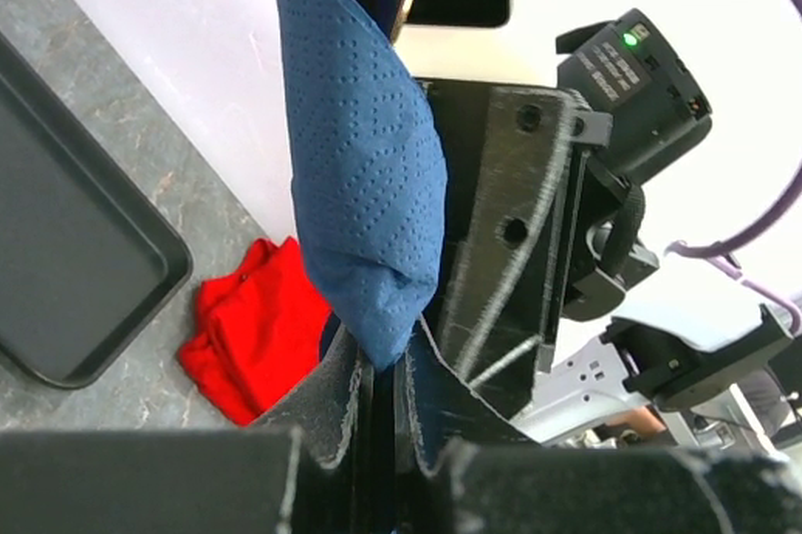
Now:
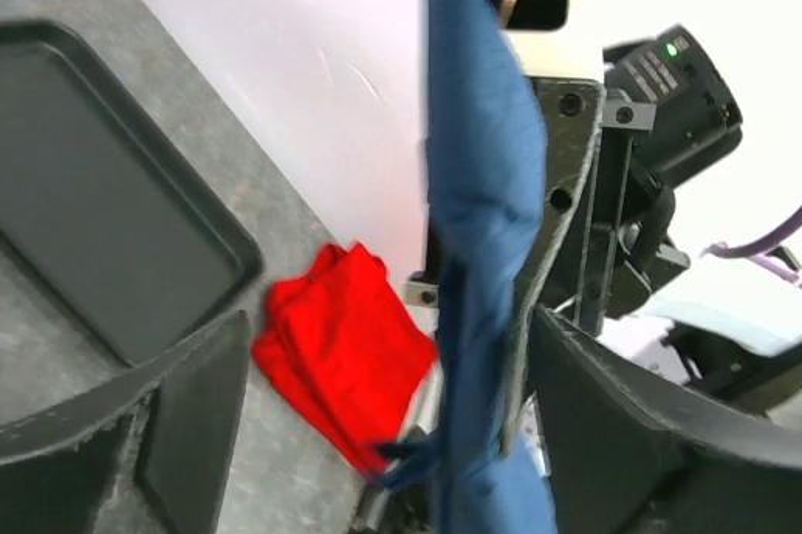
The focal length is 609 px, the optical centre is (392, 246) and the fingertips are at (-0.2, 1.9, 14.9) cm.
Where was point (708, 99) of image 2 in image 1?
[673, 93]
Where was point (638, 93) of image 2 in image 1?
[595, 91]
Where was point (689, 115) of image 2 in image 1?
[654, 110]
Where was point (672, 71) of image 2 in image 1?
[632, 65]
